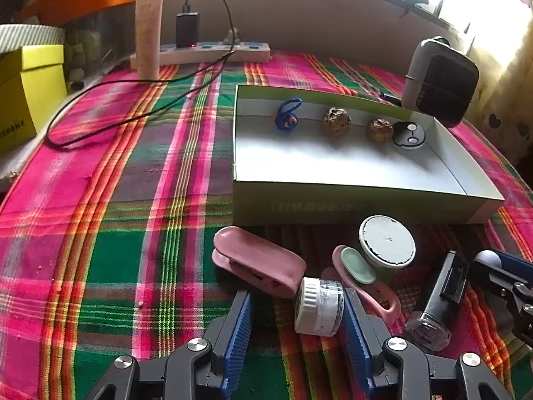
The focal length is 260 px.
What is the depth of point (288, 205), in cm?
14.2
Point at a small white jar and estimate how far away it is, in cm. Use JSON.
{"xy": [318, 306], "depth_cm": 10.7}
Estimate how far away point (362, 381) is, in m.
0.07
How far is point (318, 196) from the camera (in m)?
0.14
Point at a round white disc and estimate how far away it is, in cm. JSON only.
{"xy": [386, 240], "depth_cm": 12.9}
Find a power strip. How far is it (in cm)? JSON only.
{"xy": [213, 52], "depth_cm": 33.9}
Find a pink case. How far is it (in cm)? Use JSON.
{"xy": [256, 264], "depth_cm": 11.7}
